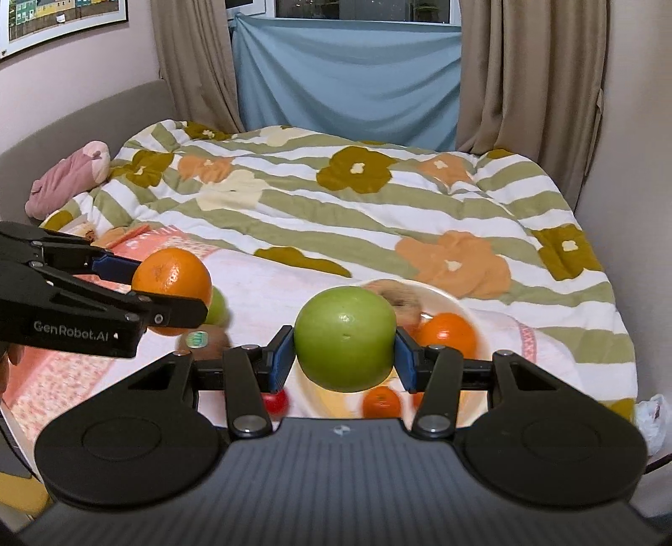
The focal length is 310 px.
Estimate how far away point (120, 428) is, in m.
0.046
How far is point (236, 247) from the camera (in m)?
0.773
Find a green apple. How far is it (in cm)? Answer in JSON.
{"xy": [346, 326], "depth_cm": 12.1}
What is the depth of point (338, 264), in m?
0.691
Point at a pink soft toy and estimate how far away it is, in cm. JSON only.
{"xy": [87, 158], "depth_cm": 81.4}
